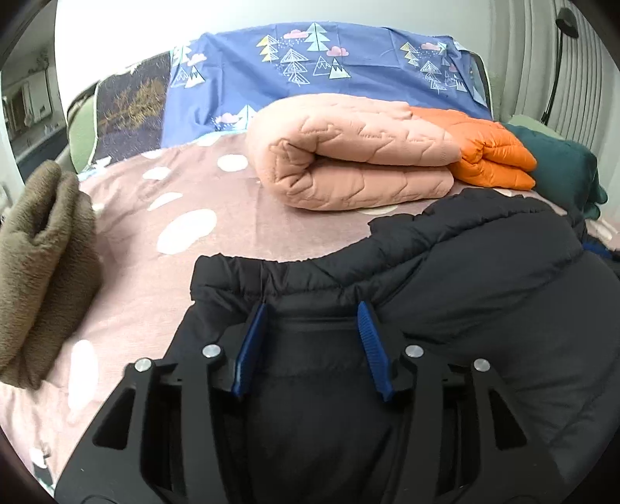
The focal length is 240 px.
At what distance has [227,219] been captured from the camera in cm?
23.7

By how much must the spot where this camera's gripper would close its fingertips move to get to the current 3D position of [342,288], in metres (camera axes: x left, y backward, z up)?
(-0.018, -0.002, 0.012)

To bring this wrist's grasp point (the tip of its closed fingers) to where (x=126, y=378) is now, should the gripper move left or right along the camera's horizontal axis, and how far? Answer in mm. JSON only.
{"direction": "left", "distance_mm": 62}

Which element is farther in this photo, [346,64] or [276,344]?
[346,64]

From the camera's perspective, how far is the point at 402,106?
24.5 centimetres

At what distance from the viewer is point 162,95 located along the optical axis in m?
0.690

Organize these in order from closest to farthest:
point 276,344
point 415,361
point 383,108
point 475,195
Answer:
point 415,361
point 276,344
point 475,195
point 383,108

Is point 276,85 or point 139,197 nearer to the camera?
point 139,197

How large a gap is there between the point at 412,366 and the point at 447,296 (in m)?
0.065

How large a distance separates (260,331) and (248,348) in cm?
2.0

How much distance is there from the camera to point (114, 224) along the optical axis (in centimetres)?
29.6

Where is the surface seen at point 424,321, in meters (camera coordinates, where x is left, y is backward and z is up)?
(-0.061, -0.113, -0.039)

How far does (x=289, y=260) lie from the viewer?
0.187 m

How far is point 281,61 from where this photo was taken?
709 mm

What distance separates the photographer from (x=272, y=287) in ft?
0.437

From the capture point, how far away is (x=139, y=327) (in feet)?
0.480

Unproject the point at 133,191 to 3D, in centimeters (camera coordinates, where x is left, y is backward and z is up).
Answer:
(36.7, -38.7, 11.8)

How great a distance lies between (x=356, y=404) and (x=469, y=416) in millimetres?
46

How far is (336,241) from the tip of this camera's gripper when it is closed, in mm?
83

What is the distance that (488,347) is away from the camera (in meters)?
0.090

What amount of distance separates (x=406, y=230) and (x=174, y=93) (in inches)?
39.02

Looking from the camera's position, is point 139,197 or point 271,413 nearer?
point 271,413

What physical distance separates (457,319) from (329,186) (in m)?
0.148

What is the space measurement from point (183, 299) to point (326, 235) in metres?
0.131

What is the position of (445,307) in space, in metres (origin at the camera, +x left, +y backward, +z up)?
(-0.074, -0.113, -0.032)

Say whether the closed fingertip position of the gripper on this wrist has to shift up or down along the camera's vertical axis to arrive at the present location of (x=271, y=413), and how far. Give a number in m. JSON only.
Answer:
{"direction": "down", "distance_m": 0.030}

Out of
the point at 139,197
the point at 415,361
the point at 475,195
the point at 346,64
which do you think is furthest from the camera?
the point at 346,64
